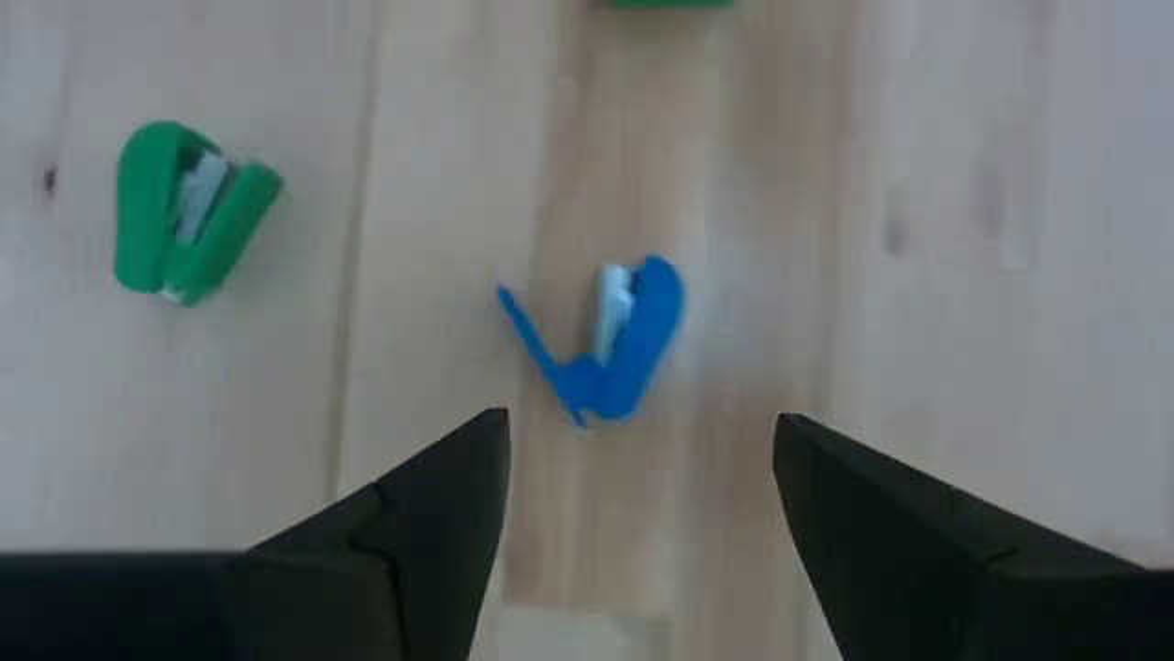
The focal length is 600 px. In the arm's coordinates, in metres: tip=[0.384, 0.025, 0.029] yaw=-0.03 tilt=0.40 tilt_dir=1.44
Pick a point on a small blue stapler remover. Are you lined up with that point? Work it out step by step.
Small blue stapler remover: pixel (606, 349)
Where the gripper would land: (628, 419)
Offset right in the picture ≈ -0.005 m
Offset up in the picture ≈ 0.016 m
Picture right, in the arm's axes = (cos(yaw), sin(yaw)) = (cos(-0.03), sin(-0.03)) = (1.000, -0.030)
Picture up, in the arm's axes = (-sin(yaw), cos(yaw)) = (0.030, 1.000)
Move = offset right × picture right + offset up × picture up = -0.005 × (1.000, -0.030) + 0.016 × (0.030, 1.000) = (-0.005, 0.016) m
Goal = tip + move = (0.384, 0.025) + (-0.005, 0.016) = (0.379, 0.041) m
Distance to move = √((-0.005)² + 0.016²) = 0.017 m
Lined up (within 0.02 m)? 0.017 < 0.02, so yes
